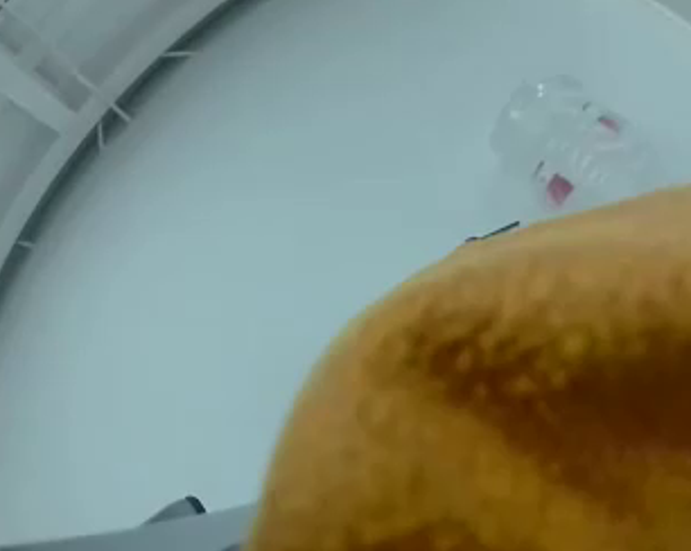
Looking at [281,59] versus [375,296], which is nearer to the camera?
[375,296]

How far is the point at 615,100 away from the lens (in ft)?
2.711

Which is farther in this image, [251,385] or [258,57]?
[258,57]

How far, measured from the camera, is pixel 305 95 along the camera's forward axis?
1.125 meters

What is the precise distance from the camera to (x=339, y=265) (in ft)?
3.046

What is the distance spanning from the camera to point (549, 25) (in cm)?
96.7

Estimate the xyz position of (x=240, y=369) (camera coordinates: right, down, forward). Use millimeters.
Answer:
(-296, 251, 936)

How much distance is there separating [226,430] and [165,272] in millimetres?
530

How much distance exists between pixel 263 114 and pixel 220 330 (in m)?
0.722

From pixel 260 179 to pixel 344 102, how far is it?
1.175 ft

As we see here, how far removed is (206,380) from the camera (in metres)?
0.959

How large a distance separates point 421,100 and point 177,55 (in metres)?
1.112

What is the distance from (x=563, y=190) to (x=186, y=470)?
1.260 meters

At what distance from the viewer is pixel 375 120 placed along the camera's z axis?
1.021 metres

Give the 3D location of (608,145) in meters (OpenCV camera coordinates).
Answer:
(0.537, -0.298, 0.567)

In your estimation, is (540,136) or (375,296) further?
(375,296)

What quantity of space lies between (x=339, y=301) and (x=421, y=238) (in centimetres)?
27.1

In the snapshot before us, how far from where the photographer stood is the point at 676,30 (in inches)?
32.49

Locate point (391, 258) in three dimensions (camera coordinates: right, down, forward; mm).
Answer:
(119, -46, 893)

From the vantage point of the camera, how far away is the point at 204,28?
1.419 meters

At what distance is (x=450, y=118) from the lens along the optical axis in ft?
3.137
